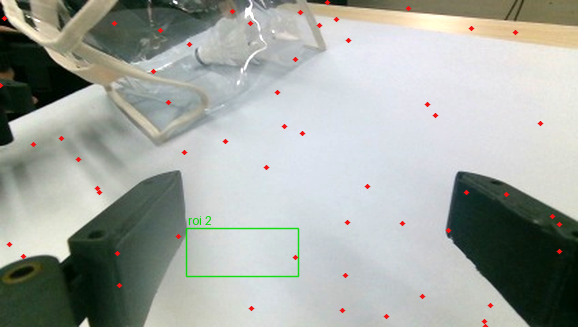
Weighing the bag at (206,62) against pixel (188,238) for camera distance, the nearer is pixel (188,238).
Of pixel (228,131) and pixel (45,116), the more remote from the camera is pixel (45,116).
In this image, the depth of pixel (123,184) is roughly 28 cm.
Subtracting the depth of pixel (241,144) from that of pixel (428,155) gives -6 cm.
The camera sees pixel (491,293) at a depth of 15 cm.
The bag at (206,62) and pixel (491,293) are 42 cm apart.
